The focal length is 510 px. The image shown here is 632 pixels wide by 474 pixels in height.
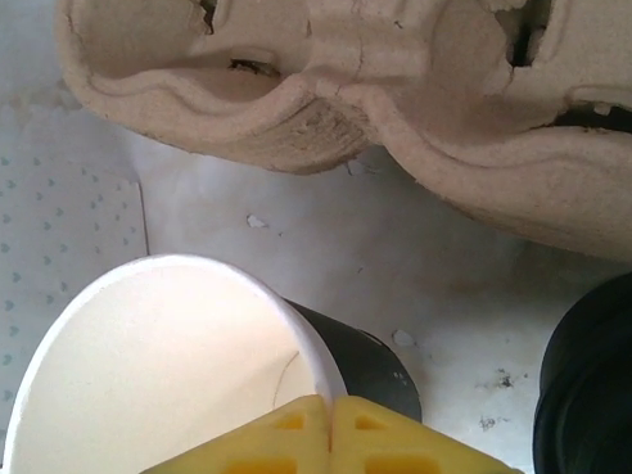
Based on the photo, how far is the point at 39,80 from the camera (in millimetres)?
284

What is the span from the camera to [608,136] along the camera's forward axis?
0.09 metres

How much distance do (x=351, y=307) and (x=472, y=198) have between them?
0.371 feet

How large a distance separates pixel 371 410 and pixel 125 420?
0.293 ft

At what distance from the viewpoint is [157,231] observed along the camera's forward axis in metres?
0.25

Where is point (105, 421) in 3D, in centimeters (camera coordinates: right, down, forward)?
(-5.7, 5.0, 13.8)

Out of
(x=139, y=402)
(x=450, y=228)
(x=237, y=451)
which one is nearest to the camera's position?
(x=237, y=451)

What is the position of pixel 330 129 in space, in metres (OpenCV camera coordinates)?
(0.004, -0.030, 0.140)

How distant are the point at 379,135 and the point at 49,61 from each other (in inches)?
9.69

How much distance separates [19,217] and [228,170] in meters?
0.09

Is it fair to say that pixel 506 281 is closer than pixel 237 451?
No

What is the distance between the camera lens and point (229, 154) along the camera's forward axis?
147 mm

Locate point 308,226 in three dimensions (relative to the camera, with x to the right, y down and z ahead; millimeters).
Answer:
(-3, -4, 217)

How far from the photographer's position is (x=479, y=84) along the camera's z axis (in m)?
0.14

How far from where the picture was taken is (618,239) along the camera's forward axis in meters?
0.10

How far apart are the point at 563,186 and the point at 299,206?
0.450 feet

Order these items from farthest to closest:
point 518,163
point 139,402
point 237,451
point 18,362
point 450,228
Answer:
point 450,228
point 18,362
point 139,402
point 518,163
point 237,451

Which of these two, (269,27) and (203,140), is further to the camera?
(269,27)

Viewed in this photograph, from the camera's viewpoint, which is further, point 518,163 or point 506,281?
point 506,281

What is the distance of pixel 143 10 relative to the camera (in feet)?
0.56

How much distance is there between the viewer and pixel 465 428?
18.7 centimetres

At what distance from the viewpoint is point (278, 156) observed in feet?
0.48

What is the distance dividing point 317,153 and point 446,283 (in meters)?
0.08
